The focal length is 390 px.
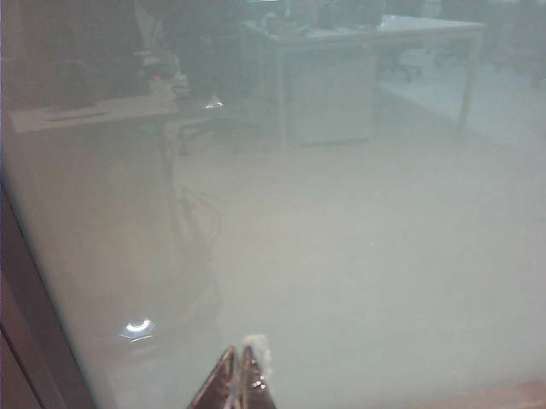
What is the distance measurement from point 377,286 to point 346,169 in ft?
0.451

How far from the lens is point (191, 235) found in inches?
13.51

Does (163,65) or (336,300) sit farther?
(336,300)

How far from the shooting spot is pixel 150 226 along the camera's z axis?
33.4cm

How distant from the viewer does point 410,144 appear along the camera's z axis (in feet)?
1.086

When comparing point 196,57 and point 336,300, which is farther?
point 336,300

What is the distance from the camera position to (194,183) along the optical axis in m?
0.322

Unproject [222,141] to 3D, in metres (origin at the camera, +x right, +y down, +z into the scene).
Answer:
(-0.044, -0.050, 0.309)

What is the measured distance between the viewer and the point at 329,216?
1.155 feet

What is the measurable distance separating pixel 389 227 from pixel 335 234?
5.2cm

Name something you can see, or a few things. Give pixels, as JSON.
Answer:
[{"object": "small glowing ring", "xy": [137, 327]}, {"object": "milky glass", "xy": [384, 256]}]

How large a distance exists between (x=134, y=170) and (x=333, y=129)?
0.164 metres

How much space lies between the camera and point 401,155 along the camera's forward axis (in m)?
0.334

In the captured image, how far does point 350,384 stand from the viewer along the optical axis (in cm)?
45.7

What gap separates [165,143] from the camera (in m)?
0.304

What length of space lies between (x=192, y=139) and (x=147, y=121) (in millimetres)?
35

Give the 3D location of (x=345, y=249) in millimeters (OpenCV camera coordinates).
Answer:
(64, 44, 370)
